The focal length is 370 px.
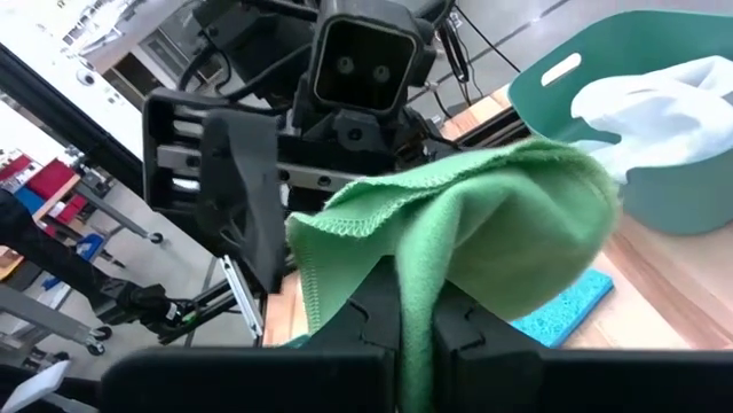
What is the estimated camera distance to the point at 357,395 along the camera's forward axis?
3.5 cm

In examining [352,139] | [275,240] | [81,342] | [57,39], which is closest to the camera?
[275,240]

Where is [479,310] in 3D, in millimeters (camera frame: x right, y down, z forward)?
(22, 19, 71)

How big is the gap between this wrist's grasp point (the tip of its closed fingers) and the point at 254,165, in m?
0.076

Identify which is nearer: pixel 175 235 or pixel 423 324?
pixel 423 324

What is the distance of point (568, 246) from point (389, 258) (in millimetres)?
51

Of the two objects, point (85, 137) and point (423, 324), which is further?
point (85, 137)

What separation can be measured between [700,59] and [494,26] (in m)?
3.054

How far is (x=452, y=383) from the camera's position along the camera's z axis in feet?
0.200

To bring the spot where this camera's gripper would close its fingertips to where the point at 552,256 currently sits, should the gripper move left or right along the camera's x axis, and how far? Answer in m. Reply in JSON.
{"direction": "right", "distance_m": 0.043}

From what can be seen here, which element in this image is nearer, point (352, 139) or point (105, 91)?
point (352, 139)

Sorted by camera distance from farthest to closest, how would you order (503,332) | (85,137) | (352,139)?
(85,137) → (352,139) → (503,332)

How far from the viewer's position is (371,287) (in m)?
0.083

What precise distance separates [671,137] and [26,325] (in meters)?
3.877

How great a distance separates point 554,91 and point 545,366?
56.9 centimetres

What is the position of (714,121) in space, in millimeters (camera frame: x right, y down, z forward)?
(309, -78, 328)

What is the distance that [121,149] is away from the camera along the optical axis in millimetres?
545

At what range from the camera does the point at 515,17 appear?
9.672ft

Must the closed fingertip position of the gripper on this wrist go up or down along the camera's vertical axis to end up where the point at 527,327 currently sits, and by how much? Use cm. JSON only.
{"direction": "down", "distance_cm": 10.2}

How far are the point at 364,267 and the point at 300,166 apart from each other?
94 mm

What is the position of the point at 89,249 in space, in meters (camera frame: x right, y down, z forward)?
(-2.554, 0.371, 3.400)

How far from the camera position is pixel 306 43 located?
0.234 meters

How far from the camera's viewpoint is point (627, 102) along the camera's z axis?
369 millimetres

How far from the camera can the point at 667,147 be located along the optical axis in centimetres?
35.7

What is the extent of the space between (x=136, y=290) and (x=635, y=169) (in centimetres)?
78.8

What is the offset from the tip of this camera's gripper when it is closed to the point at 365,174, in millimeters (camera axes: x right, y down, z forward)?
(-11, -37, 92)

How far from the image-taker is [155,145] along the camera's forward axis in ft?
0.548
